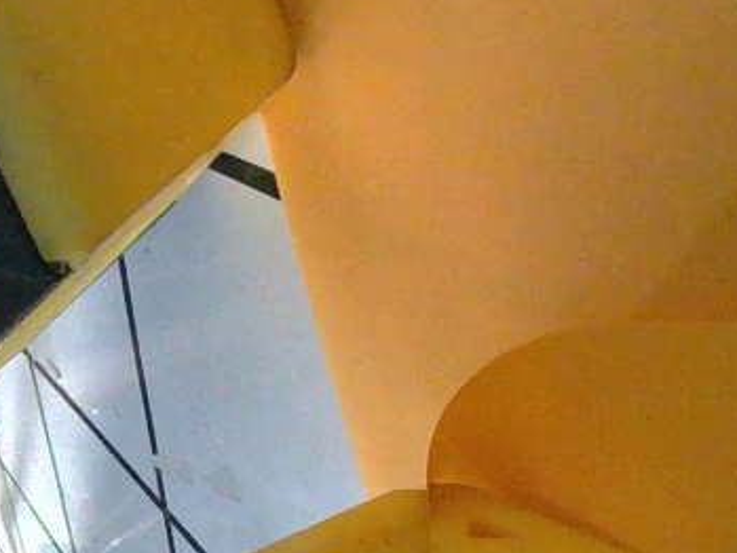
[INFO] closest to lens, the point at (x=214, y=364) or the point at (x=636, y=408): The point at (x=636, y=408)
[INFO] the point at (x=119, y=146) distance from viewpoint: 7.9cm
[INFO] the point at (x=176, y=220) observed depth: 15.0cm
[INFO] the point at (x=246, y=165) distance from lens: 12.3cm
[INFO] camera depth of the point at (x=615, y=112): 6.9cm
[INFO] distance from camera to the point at (x=131, y=364): 19.4cm
